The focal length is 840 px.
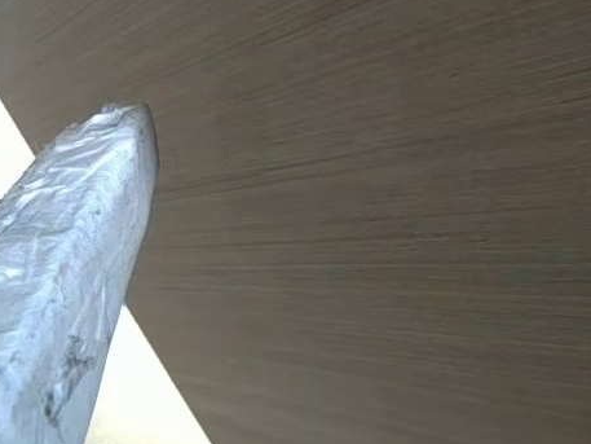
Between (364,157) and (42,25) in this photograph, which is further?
(42,25)

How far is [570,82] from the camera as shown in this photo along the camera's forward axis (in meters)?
0.12

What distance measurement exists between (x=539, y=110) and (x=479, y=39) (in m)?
0.01

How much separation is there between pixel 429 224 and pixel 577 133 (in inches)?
1.69

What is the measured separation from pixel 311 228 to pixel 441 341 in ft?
0.13

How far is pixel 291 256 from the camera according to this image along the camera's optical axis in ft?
0.67

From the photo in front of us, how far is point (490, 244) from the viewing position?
0.15 metres

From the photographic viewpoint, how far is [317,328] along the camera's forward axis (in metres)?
0.22

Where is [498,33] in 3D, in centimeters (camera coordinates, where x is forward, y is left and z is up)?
(12.2, -3.1, 2.8)

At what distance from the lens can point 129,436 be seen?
54.4 cm

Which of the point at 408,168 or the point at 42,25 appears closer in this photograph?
the point at 408,168

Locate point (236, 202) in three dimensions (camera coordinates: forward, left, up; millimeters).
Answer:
(209, 14, 5)

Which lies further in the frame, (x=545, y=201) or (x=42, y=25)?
(x=42, y=25)

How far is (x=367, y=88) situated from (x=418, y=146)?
1.4cm

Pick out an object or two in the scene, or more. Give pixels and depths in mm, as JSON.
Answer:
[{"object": "drawer", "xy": [419, 101], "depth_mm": 143}]

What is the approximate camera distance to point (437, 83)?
0.450ft

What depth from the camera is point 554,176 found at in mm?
130

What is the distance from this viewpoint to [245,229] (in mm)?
214
